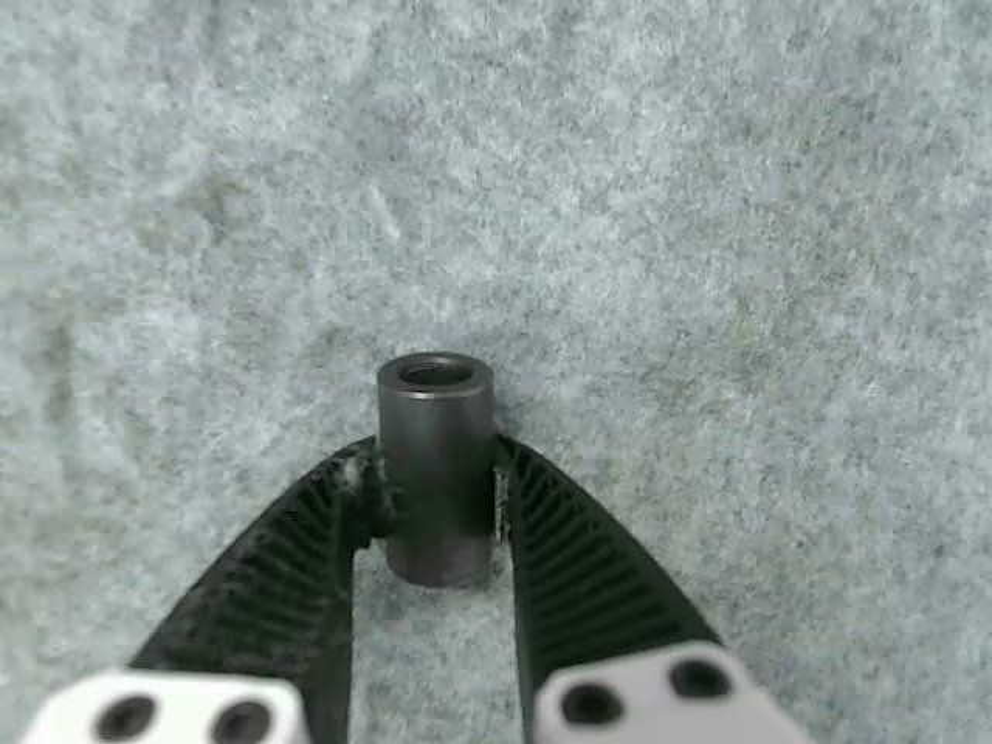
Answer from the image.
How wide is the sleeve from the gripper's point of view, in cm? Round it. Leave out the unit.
2

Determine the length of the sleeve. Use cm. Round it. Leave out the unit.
4

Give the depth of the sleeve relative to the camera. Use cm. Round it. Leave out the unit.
11

